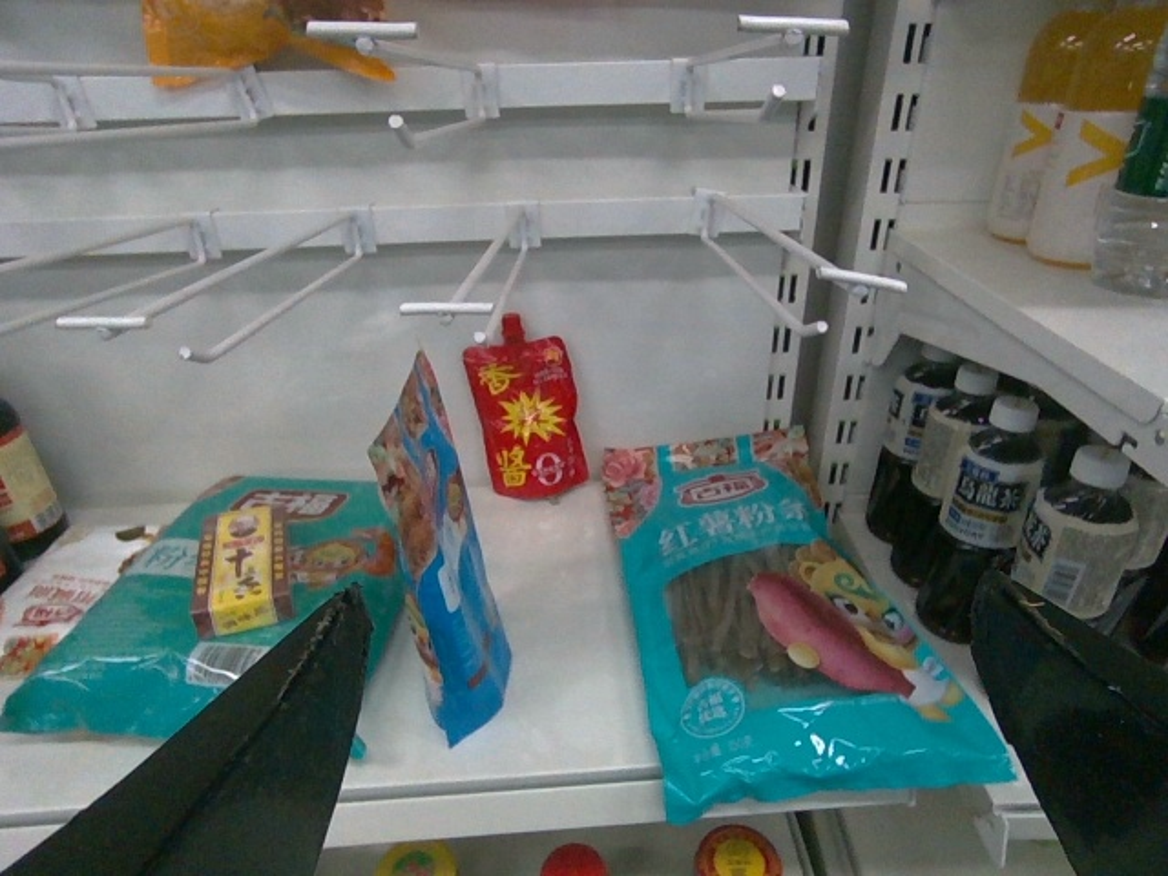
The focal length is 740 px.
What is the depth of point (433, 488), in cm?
44.0
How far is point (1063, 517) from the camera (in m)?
0.481
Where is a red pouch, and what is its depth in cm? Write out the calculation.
Pixel: (526, 418)
Edge pixels: (507, 319), (548, 496)
Apparent size = sqrt((548 - 507)**2 + (496 - 319)**2) = 182 px
Physical size ~ 17.4 cm
Distance from the camera = focal length * physical size / apparent size = 740 * 17.4 / 182 = 70.7 cm
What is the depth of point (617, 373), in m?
0.697
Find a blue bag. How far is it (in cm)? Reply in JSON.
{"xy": [438, 548], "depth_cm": 40.5}
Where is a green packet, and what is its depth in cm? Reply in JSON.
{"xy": [137, 654], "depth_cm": 45.8}
